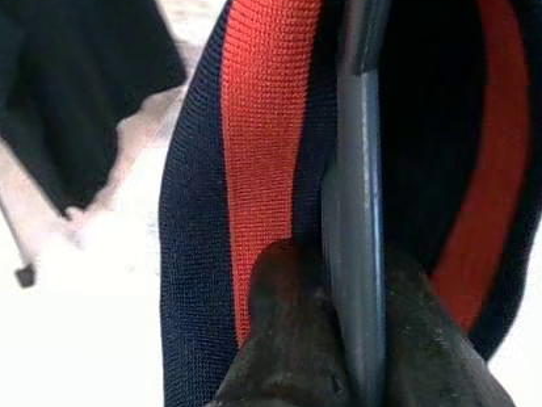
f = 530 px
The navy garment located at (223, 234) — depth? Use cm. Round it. Around 10 cm.
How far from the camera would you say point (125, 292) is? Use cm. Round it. Around 86 cm.
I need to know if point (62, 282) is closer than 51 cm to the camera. No.
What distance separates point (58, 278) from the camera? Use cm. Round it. Around 89 cm.
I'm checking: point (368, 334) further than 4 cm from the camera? Yes.
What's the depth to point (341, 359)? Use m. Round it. Around 0.06 m.
